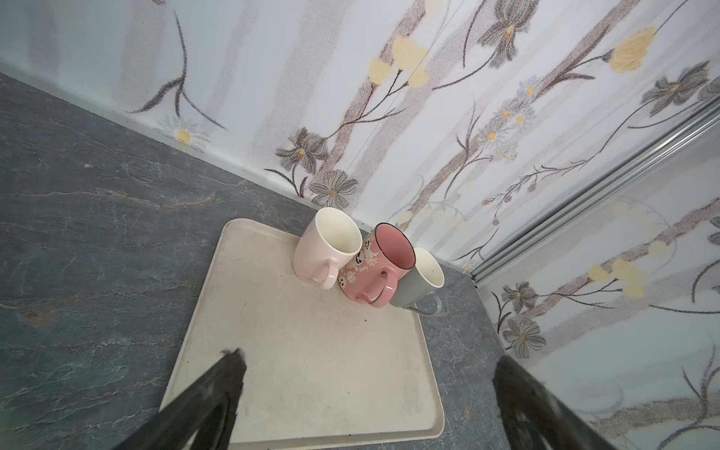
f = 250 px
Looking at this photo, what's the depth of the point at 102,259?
0.265 metres
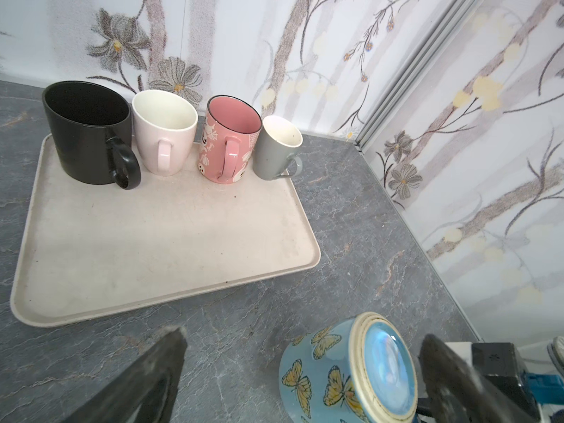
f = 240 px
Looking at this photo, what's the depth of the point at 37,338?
0.251 metres
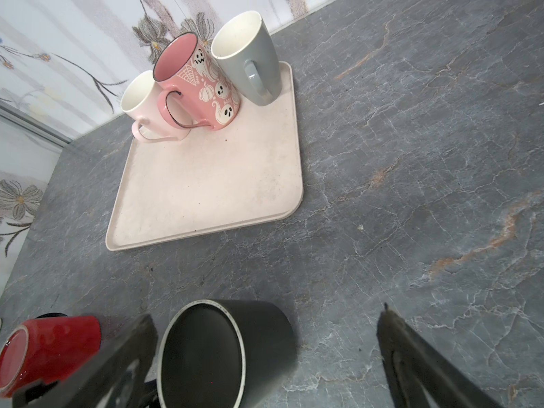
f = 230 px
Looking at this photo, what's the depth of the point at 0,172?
0.606 metres
